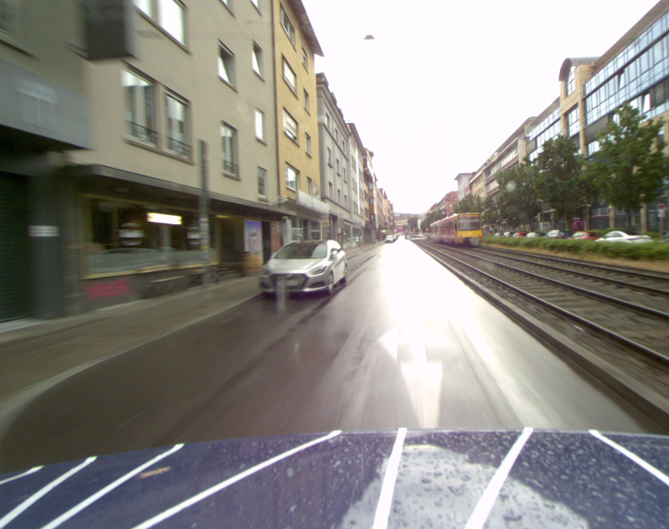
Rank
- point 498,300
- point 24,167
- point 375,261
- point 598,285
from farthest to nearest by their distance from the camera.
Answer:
point 375,261 → point 598,285 → point 498,300 → point 24,167

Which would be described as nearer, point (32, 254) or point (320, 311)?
point (32, 254)

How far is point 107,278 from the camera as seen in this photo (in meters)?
9.38

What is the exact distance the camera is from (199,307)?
9.63 meters

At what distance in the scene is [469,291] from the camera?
34.3 ft

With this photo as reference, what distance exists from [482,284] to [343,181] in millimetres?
28287

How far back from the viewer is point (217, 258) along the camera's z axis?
44.7 feet

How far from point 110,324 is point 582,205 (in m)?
37.9

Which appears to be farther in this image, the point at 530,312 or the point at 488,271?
the point at 488,271

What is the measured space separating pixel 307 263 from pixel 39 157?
18.5ft

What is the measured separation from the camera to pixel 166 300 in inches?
429

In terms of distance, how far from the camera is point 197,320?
8.34m

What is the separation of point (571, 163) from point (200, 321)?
39.1m

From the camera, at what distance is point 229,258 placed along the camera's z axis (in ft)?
51.4

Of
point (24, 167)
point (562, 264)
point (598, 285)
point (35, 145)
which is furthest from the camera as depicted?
point (562, 264)

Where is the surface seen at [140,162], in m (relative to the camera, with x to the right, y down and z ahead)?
(-4.74, -2.62, 10.42)

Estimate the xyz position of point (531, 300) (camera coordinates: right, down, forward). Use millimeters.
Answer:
(5269, 968, 9159)

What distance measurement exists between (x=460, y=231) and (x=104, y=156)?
31159 millimetres

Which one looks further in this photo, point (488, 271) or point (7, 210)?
point (488, 271)

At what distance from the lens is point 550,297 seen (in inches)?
370

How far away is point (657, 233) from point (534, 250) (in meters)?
13.1

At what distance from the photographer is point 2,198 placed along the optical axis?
7.66 metres

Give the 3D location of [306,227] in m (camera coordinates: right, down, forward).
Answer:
(-1.76, -2.79, 28.39)
